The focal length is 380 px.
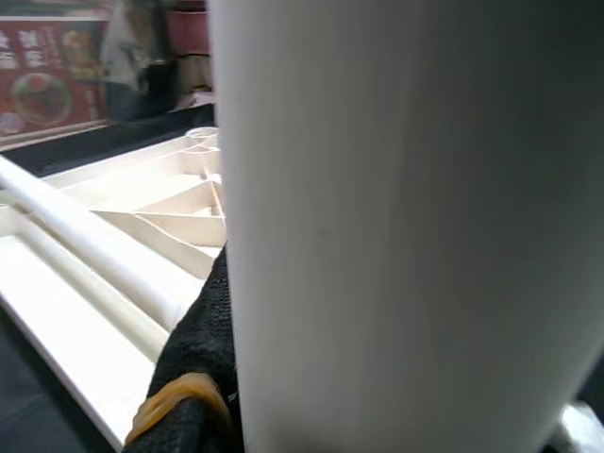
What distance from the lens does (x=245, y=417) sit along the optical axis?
67 mm

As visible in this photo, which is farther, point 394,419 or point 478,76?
point 394,419

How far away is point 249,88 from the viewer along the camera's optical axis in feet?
0.163

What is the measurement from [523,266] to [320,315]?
1.10 inches

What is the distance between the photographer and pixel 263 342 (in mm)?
62

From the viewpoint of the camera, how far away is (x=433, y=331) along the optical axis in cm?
5.4

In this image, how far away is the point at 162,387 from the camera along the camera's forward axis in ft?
0.204

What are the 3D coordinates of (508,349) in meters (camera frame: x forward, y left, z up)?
(0.056, -0.030, -0.019)

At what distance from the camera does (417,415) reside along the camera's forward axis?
2.41 inches

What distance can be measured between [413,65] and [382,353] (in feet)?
0.129

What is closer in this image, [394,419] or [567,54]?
[567,54]

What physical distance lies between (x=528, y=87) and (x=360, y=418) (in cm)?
5.4

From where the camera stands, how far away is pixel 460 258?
48 mm

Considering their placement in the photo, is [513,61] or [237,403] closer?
[513,61]

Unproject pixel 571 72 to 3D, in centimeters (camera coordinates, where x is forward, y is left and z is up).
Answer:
(4.0, -2.8, 1.6)

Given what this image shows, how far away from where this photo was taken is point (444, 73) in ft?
0.134

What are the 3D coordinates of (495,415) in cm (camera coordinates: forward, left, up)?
(6.2, -3.2, -3.2)

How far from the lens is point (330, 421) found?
0.064 meters
